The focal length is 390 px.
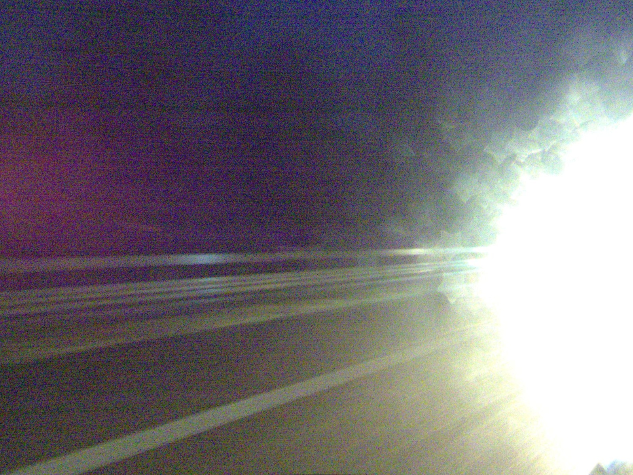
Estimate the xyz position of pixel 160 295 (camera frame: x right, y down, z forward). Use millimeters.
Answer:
(-2531, 900, 6439)

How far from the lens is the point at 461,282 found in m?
12.2

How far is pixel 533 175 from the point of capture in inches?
1162

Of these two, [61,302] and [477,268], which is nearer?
[61,302]

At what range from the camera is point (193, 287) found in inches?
270

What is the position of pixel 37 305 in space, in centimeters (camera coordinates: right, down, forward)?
(-374, 88, 535)

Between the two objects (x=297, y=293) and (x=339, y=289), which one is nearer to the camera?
(x=297, y=293)

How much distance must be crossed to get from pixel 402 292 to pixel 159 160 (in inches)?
328

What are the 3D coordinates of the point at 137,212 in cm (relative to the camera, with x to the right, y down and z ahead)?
(-433, -59, 958)

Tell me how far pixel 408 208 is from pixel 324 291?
1224 cm

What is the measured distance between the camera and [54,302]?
5.50m

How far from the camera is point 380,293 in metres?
9.43

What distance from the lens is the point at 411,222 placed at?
685 inches

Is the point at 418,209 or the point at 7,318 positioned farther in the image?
the point at 418,209

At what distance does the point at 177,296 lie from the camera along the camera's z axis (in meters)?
6.65

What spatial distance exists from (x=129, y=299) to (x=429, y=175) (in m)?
18.5

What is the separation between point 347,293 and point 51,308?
5.81 meters

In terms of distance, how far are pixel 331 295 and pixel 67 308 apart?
5.16 metres

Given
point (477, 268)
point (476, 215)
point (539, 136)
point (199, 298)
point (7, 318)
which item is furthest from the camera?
point (539, 136)

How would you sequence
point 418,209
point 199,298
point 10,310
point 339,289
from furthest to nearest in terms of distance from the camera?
point 418,209, point 339,289, point 199,298, point 10,310

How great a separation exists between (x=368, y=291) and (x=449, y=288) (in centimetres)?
304

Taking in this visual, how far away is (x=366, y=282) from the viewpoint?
1018 cm

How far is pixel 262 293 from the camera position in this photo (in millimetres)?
8106
